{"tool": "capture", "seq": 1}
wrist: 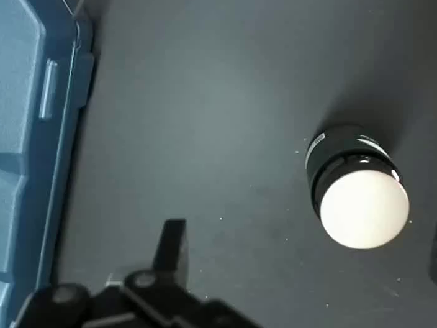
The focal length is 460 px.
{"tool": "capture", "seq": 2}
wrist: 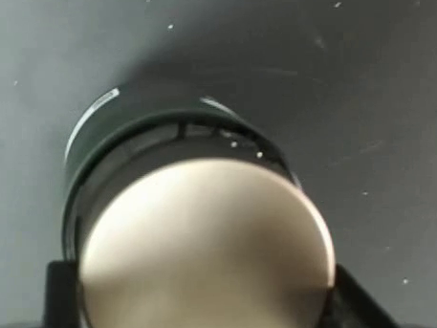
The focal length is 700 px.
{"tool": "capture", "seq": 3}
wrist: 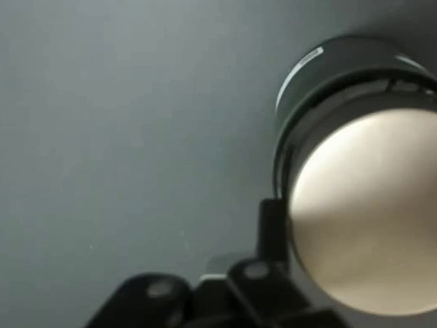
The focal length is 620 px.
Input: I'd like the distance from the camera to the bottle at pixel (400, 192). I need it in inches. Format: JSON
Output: {"estimate_in": 5.7}
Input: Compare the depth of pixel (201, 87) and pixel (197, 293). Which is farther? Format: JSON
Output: {"estimate": "pixel (201, 87)"}
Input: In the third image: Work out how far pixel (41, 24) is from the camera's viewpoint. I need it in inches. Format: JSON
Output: {"estimate_in": 10.5}
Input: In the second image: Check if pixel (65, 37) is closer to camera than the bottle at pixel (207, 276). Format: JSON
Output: {"estimate": false}
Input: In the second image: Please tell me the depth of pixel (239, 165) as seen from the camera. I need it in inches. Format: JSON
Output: {"estimate_in": 5.9}
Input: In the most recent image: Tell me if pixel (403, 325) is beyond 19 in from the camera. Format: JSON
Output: {"estimate": false}
